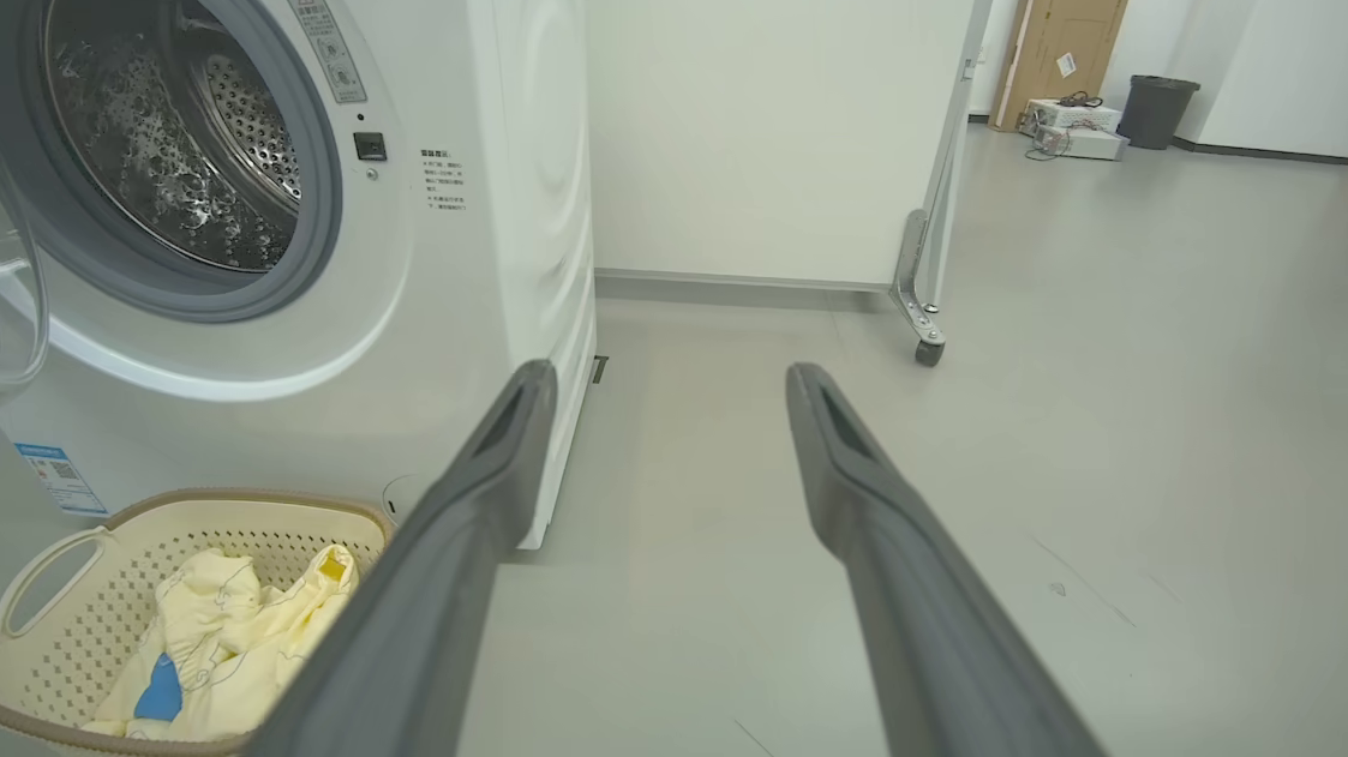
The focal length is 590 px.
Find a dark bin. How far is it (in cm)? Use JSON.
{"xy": [1155, 109], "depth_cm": 241.9}
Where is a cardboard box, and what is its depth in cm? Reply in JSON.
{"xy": [1061, 37], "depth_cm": 253.8}
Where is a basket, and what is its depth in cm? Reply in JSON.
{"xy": [48, 565], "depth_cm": 47.7}
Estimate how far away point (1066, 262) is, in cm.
149.0
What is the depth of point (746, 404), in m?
0.966
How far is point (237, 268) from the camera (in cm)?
56.8
